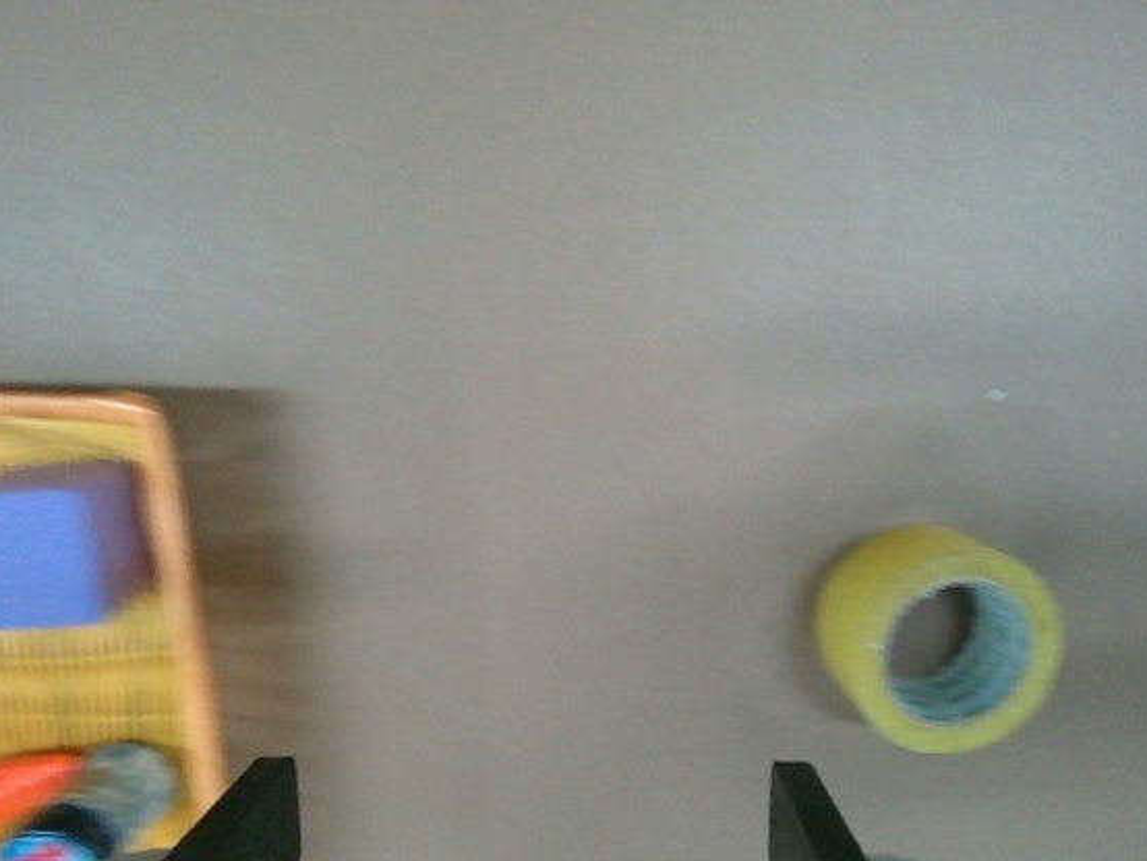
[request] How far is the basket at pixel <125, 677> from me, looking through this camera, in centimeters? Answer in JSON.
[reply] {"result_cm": 40.7}
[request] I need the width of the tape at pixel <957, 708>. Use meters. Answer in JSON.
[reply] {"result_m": 0.120}
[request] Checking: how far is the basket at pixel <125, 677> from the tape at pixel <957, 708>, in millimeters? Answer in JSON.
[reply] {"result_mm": 429}
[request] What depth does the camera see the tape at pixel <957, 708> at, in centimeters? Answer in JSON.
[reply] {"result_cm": 41.4}
